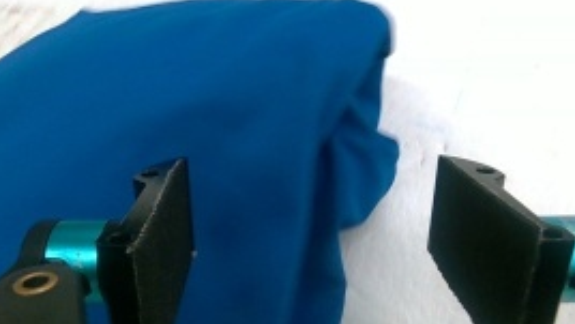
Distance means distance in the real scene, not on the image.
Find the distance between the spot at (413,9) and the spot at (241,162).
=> 11.5 centimeters
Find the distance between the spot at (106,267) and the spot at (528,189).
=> 14.2 centimeters
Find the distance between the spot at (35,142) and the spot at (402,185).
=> 14.4 centimeters
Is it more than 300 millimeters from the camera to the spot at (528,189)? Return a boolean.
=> False
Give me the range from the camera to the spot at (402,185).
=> 16.7 centimeters
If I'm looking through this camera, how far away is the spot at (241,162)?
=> 16.8 centimeters
